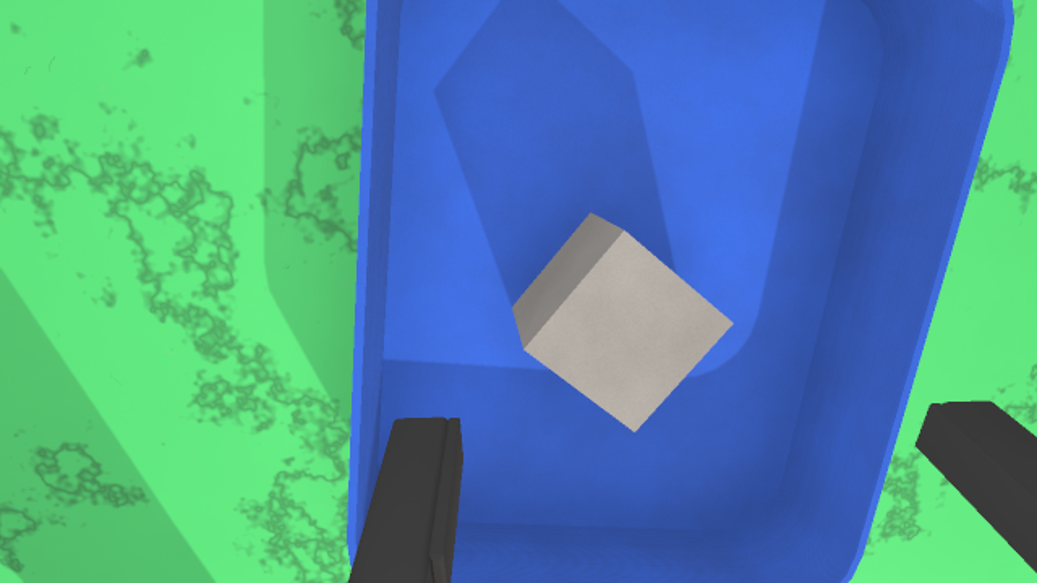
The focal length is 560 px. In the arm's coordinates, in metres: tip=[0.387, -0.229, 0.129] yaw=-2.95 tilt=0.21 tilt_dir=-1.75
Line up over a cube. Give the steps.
Cube: pixel (616, 321)
Going straight down, the gripper lands at: (586, 298)
Gap right in the picture ≈ 0.010 m
Gap up in the picture ≈ -0.008 m
Picture right, in the arm's axes = (cos(yaw), sin(yaw)) = (cos(-2.95), sin(-2.95)) = (-0.982, -0.190)
Picture up, in the arm's axes = (-sin(yaw), cos(yaw)) = (0.190, -0.982)
Move = gap right × picture right + gap up × picture up = 0.010 × (-0.982, -0.190) + (-0.008) × (0.190, -0.982) = (-0.011, 0.006) m
Goal = tip + move = (0.387, -0.229) + (-0.011, 0.006) = (0.376, -0.223) m
Distance to move = √((-0.011)² + 0.006²) = 0.013 m
Lined up before the move (within 0.02 m)? 0.013 < 0.02, so yes
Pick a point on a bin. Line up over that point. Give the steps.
Bin: pixel (725, 183)
Going straight down, the gripper lands at: (586, 298)
Gap right in the picture ≈ 0.069 m
Gap up in the picture ≈ 0.032 m
Picture right, in the arm's axes = (cos(yaw), sin(yaw)) = (cos(-2.95), sin(-2.95)) = (-0.982, -0.190)
Picture up, in the arm's axes = (-sin(yaw), cos(yaw)) = (0.190, -0.982)
Move = gap right × picture right + gap up × picture up = 0.069 × (-0.982, -0.190) + 0.032 × (0.190, -0.982) = (-0.062, -0.045) m
Goal = tip + move = (0.387, -0.229) + (-0.062, -0.045) = (0.325, -0.274) m
Distance to move = √((-0.062)² + (-0.045)²) = 0.077 m
Lined up before the move (within 0.02 m)? 0.077 ≥ 0.02, so no
